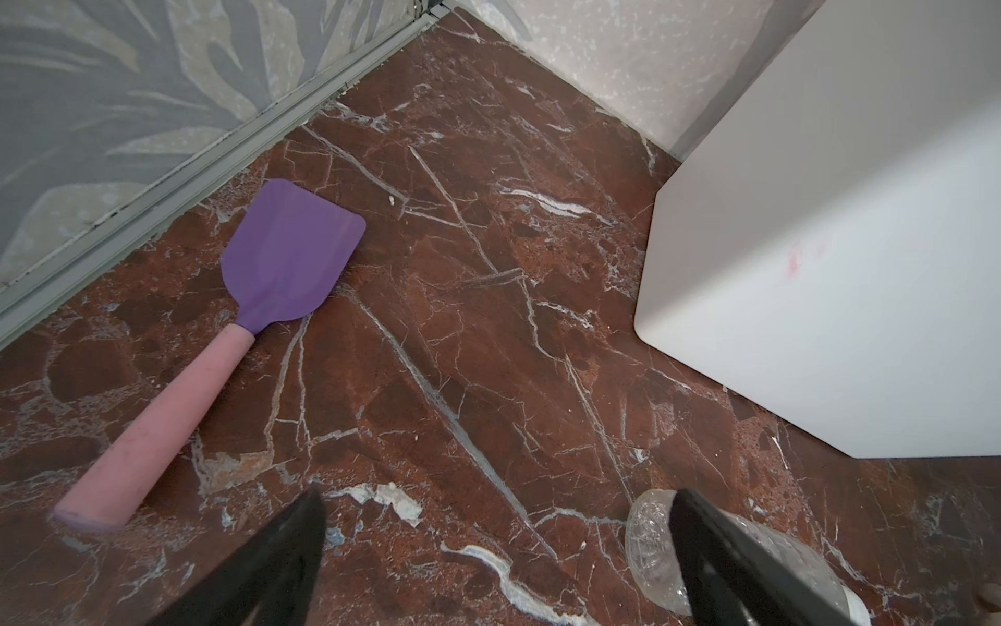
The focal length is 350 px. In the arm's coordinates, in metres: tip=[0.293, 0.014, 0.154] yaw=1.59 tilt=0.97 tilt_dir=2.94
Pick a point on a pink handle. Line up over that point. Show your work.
Pink handle: pixel (102, 501)
Going straight down, the gripper lands at: (420, 509)
Offset right in the picture ≈ -0.143 m
Offset up in the picture ≈ 0.004 m
Picture right, in the arm's axes = (cos(yaw), sin(yaw)) = (cos(1.59), sin(1.59)) = (-0.019, 1.000)
Picture up, in the arm's axes = (-sin(yaw), cos(yaw)) = (-1.000, -0.019)
Move = offset right × picture right + offset up × picture up = -0.143 × (-0.019, 1.000) + 0.004 × (-1.000, -0.019) = (-0.001, -0.143) m
Target = tip + move = (0.293, 0.014) + (-0.001, -0.143) = (0.292, -0.129) m
Length of the move = √((-0.001)² + (-0.143)²) = 0.143 m
Lined up to begin with (within 0.02 m)? 0.143 ≥ 0.02, so no
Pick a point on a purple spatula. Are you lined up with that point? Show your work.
Purple spatula: pixel (293, 242)
Going straight down, the gripper lands at: (420, 509)
Offset right in the picture ≈ -0.103 m
Offset up in the picture ≈ 0.151 m
Picture right, in the arm's axes = (cos(yaw), sin(yaw)) = (cos(1.59), sin(1.59)) = (-0.019, 1.000)
Picture up, in the arm's axes = (-sin(yaw), cos(yaw)) = (-1.000, -0.019)
Move = offset right × picture right + offset up × picture up = -0.103 × (-0.019, 1.000) + 0.151 × (-1.000, -0.019) = (-0.149, -0.106) m
Target = tip + move = (0.293, 0.014) + (-0.149, -0.106) = (0.144, -0.092) m
Length of the move = √((-0.149)² + (-0.106)²) = 0.183 m
Lined up (within 0.02 m)? 0.183 ≥ 0.02, so no
